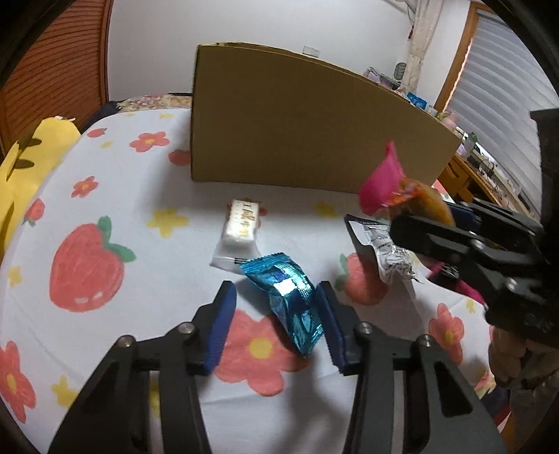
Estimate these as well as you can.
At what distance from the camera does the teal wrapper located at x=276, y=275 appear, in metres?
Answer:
It's roughly 0.125 m from the lens.
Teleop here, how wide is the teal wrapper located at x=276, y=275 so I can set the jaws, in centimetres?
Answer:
2.8 cm wide.
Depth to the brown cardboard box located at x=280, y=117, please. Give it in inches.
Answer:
5.8 in, roughly.
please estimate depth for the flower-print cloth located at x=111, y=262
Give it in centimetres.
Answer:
Estimated at 11.6 cm.
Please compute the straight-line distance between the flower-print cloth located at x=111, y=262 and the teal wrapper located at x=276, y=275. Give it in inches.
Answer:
They're about 4.6 in apart.
